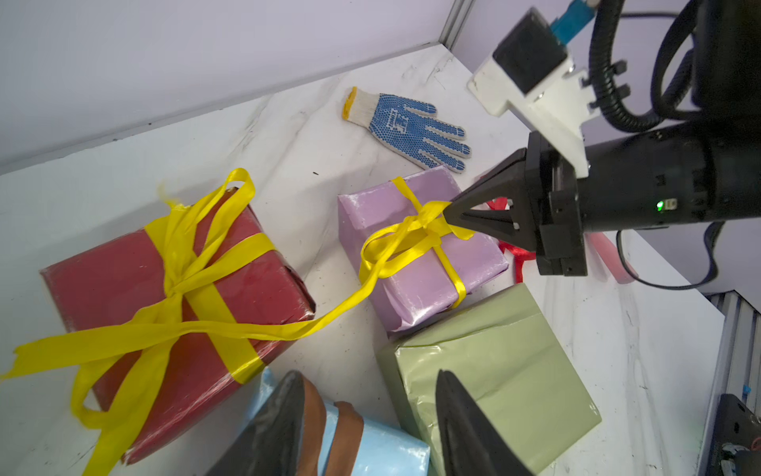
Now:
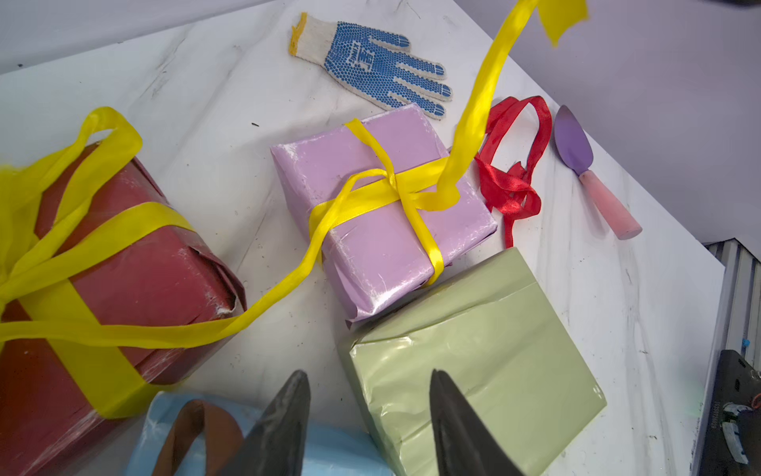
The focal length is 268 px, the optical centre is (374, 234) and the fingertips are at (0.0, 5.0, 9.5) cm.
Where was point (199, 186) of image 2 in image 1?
[274, 219]
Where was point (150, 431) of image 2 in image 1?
[265, 390]
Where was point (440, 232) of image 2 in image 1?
[462, 267]
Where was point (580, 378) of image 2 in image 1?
[577, 396]
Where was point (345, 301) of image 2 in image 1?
[389, 316]
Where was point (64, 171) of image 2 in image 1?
[210, 209]
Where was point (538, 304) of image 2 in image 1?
[542, 331]
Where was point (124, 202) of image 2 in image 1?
[245, 232]
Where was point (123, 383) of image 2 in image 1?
[247, 355]
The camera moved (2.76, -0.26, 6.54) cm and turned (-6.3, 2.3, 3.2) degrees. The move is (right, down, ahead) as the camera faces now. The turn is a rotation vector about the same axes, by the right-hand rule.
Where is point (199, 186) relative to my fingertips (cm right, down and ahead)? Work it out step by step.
Match in image 1: (274, 219)
Lens distortion: small
With the camera's turn undone = (274, 219) rotated by (6.3, -2.3, -3.2) degrees = (259, 195)
Disparity in x = 259 - 199 = 60 px
Pixels from centre = 259 - 374 = -115 px
Depth = (focal length * move right - pixels from centre * move ahead) / disparity = (268 * 2.76 - (-115) * 6.54) / 60 = (739.68 - (-752.1)) / 60 = 1491.78 / 60 = 24.9 cm
Right of the camera: about -16.2 cm
Down from the camera: about -4.2 cm
Offset = (right, down, depth) - fingertips = (-16.2, -4.2, 24.9) - (0.0, 5.0, 9.5) = (-16.2, -9.2, 15.4) cm
Between the fingers? no
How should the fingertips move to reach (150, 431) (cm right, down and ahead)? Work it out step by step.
Match in image 1: (265, 390)
Lens distortion: small
With the camera's turn undone = (265, 390) rotated by (6.3, -2.3, -3.2) degrees = (267, 361)
Disparity in x = 267 - 150 = 117 px
Pixels from centre = 267 - 374 = -107 px
Depth = (focal length * move right - pixels from centre * move ahead) / disparity = (268 * 2.76 - (-107) * 6.54) / 117 = (739.68 - (-699.78)) / 117 = 1439.46 / 117 = 12.3 cm
Right of the camera: about -10.3 cm
Down from the camera: about 8.5 cm
Offset = (right, down, depth) - fingertips = (-10.3, 8.5, 12.3) - (0.0, 5.0, 9.5) = (-10.3, 3.5, 2.8) cm
Between the fingers? no
